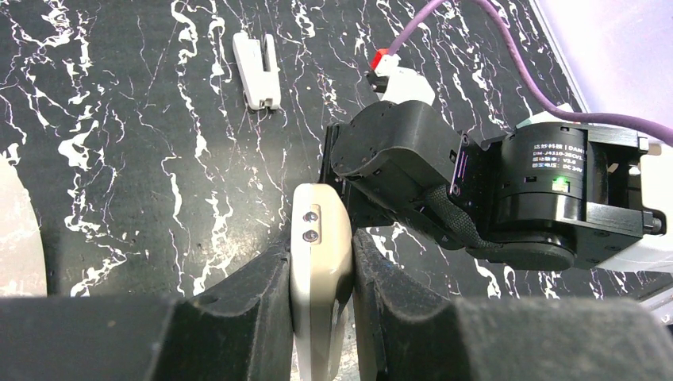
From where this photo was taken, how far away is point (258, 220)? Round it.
40 cm

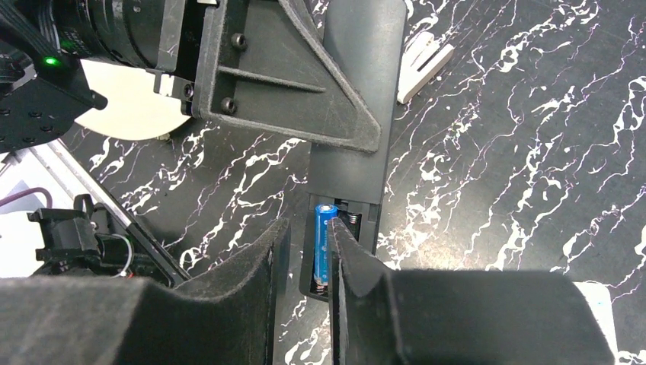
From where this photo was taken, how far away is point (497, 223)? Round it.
41 cm

